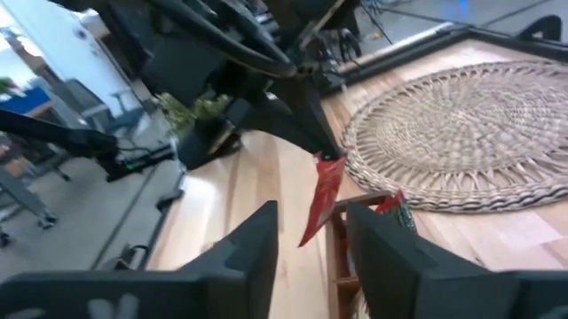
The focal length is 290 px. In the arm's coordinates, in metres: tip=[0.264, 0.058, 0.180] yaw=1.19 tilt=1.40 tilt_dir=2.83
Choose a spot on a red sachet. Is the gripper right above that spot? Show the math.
Red sachet: at (330, 167)
Where the gripper would land: below the image
Error right in the image ≈ 0.008 m
Error up in the image ≈ 0.093 m
Image right, in the arm's axes = (cos(yaw), sin(yaw)) = (cos(1.19), sin(1.19)) = (0.372, 0.928)
Image up, in the arm's axes = (-sin(yaw), cos(yaw)) = (-0.928, 0.372)
Move = error right × image right + error up × image up = 0.008 × (0.372, 0.928) + 0.093 × (-0.928, 0.372) = (-0.083, 0.042) m
Goal = tip + move = (0.264, 0.058) + (-0.083, 0.042) = (0.181, 0.100) m
Distance to move = √((-0.083)² + 0.042²) = 0.093 m
Lined up (within 0.02 m)? 0.093 ≥ 0.02, so no
